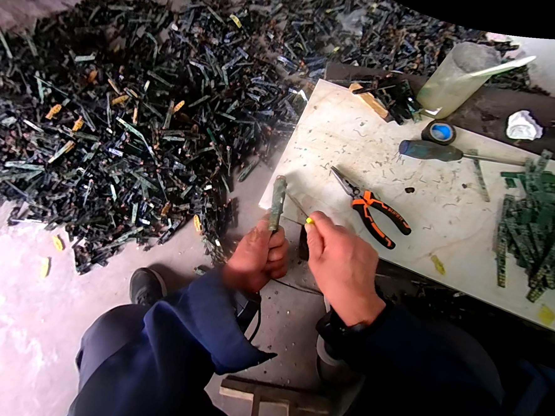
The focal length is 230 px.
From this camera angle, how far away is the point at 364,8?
3.487 ft

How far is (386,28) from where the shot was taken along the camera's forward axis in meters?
1.03

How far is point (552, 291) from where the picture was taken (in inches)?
13.95

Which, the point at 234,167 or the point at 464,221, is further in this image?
the point at 234,167

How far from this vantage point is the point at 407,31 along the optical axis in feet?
3.21

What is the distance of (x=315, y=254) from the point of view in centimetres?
30.4

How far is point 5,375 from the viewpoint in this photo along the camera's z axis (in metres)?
0.66

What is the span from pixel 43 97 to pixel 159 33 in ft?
1.81

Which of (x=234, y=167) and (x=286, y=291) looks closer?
(x=286, y=291)

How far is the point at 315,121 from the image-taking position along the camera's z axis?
436 mm

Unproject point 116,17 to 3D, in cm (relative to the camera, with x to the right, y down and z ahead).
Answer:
(-69.6, -82.5, 101.7)

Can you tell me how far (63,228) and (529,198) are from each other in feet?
3.94

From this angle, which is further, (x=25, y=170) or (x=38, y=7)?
(x=38, y=7)

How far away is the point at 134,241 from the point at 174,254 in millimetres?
142

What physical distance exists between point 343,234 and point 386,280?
1.973ft

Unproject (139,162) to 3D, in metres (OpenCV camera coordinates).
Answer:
(-0.427, -0.141, 0.724)

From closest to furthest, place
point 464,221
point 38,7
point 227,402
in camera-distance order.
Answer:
point 464,221 < point 227,402 < point 38,7

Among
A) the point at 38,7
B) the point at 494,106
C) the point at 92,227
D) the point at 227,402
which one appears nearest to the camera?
the point at 494,106

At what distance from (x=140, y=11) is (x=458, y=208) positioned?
4.596ft

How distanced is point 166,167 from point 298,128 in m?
0.52

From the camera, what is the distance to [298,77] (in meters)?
0.99

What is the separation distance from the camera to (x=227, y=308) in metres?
0.27

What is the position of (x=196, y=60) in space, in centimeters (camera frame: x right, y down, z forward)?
(-33.6, -60.8, 97.0)
